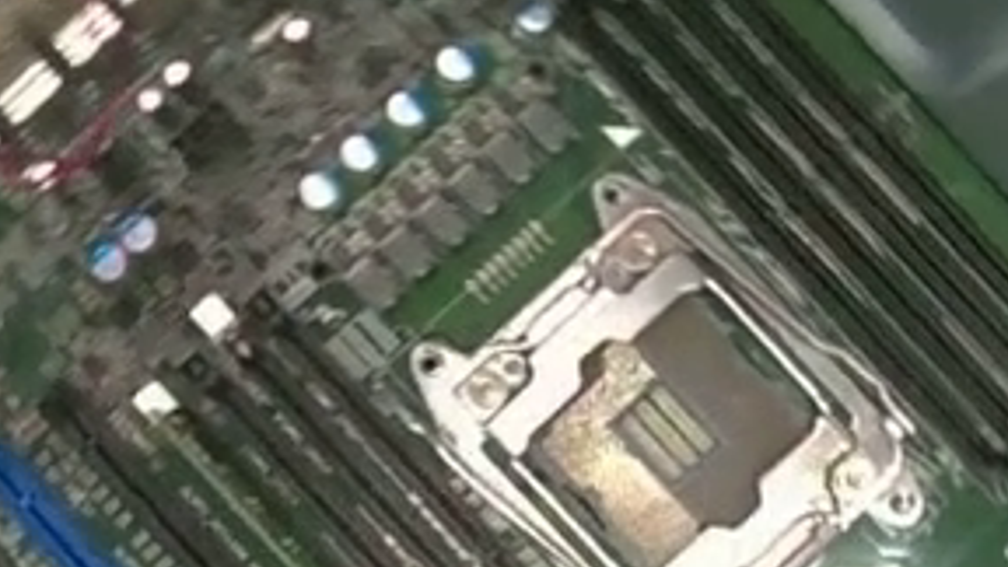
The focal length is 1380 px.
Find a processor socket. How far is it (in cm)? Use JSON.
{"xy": [652, 418], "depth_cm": 30.8}
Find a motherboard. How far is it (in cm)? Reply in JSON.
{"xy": [474, 397], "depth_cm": 30.7}
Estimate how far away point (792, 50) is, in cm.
30.4
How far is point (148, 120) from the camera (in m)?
0.31
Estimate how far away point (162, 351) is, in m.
0.30
